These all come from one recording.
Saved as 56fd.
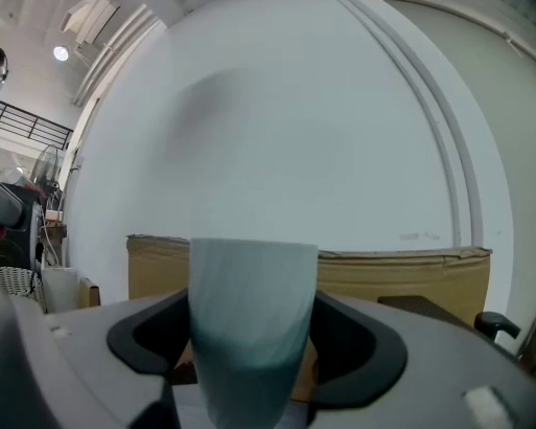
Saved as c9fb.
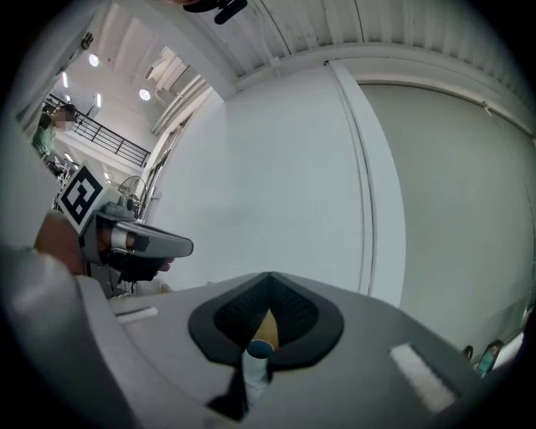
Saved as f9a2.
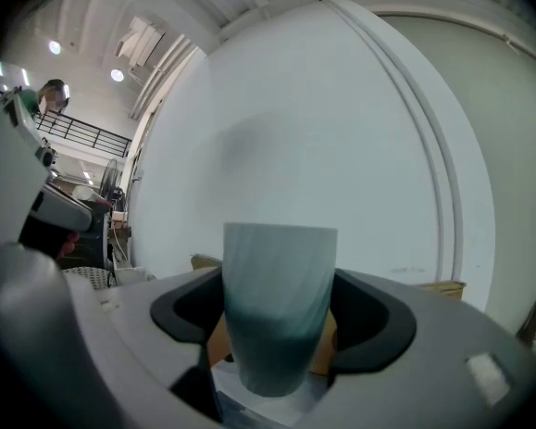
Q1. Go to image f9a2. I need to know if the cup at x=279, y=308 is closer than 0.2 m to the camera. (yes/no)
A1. Yes.

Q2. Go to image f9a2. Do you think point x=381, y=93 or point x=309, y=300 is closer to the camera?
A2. point x=309, y=300

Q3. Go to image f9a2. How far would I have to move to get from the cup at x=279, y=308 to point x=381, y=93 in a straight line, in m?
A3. 0.434

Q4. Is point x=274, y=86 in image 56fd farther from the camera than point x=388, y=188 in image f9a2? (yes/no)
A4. Yes.

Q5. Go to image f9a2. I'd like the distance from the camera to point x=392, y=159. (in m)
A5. 0.191

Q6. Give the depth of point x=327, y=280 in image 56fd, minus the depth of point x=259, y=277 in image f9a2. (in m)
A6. 0.072

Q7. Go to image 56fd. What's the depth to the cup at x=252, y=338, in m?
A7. 0.051

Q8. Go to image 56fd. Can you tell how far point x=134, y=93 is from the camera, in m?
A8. 0.537

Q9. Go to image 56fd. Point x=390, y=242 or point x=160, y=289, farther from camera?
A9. point x=160, y=289

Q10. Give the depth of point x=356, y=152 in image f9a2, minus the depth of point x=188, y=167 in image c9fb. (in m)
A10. -0.817

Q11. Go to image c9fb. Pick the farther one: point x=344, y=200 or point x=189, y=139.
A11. point x=189, y=139

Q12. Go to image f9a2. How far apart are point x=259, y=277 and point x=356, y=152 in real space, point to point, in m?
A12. 0.282

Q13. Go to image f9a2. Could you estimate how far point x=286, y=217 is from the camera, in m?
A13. 0.293

